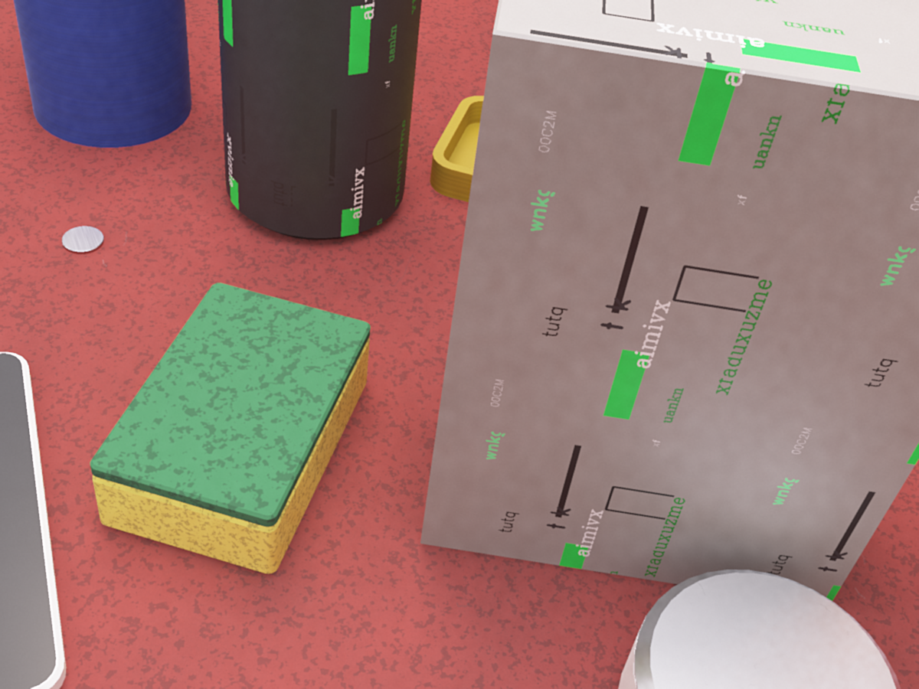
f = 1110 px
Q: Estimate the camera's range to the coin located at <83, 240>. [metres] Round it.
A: around 0.50m
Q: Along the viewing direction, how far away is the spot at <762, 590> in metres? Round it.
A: around 0.36m
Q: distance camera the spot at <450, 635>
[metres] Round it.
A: around 0.38m
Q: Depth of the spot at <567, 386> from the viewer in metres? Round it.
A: around 0.34m
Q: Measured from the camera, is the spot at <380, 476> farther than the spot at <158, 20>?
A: no
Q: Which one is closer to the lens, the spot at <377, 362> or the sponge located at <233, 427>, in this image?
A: the sponge located at <233, 427>
